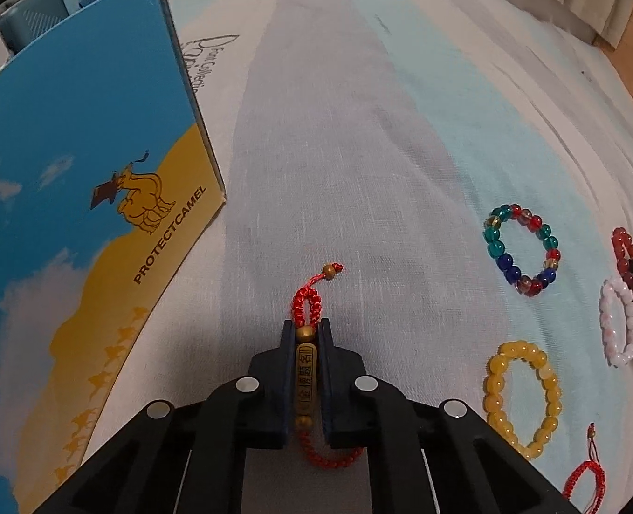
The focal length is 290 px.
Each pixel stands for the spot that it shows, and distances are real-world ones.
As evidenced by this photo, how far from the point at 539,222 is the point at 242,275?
0.642 ft

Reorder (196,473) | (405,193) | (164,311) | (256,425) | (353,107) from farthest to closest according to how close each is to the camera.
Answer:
(353,107), (405,193), (164,311), (256,425), (196,473)

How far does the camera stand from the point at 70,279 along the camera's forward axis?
0.067 meters

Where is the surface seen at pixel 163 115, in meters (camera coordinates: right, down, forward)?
(-0.053, -0.050, 0.081)

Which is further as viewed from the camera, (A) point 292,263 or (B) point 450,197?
(B) point 450,197

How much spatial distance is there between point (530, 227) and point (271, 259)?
17.2cm

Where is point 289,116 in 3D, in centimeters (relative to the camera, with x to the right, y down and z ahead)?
(-1.9, -10.2, 19.1)

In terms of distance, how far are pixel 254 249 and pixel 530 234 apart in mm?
177

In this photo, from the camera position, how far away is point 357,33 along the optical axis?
0.957ft

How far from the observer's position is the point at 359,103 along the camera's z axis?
20.4 centimetres

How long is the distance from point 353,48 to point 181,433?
359 millimetres

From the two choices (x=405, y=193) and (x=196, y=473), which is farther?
(x=405, y=193)

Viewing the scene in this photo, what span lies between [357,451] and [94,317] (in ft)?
0.388

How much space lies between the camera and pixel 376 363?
0.385 ft

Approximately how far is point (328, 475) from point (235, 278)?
99mm

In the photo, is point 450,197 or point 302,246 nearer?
point 302,246

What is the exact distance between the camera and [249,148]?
173 millimetres

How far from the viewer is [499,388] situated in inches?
4.36

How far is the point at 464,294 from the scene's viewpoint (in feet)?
0.442

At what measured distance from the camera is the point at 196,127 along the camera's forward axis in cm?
10.1

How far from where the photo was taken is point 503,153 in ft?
0.626

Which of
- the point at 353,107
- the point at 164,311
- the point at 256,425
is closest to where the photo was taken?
the point at 256,425

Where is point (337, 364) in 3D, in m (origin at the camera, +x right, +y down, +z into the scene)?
(0.007, 0.036, 0.091)
